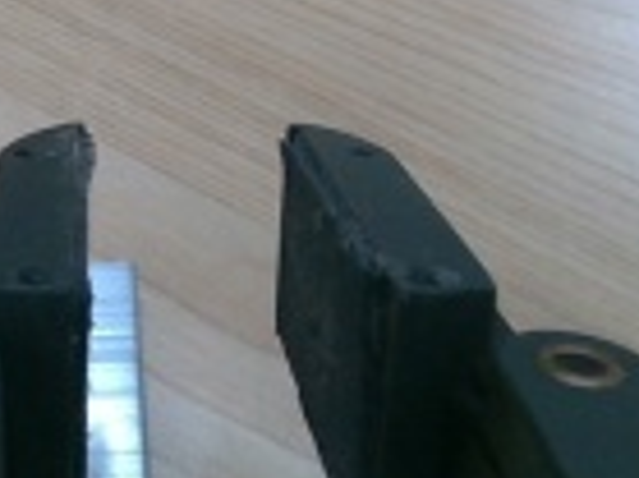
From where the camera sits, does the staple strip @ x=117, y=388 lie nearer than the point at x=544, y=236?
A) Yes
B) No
A
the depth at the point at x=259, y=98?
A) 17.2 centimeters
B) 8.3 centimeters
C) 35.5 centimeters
A
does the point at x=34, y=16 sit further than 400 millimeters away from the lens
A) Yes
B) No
B
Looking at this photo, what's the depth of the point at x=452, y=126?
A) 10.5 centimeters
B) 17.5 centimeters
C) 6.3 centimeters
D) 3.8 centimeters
B
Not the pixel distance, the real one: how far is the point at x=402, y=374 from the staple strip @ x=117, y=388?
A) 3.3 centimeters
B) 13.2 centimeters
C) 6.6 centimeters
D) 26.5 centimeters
C
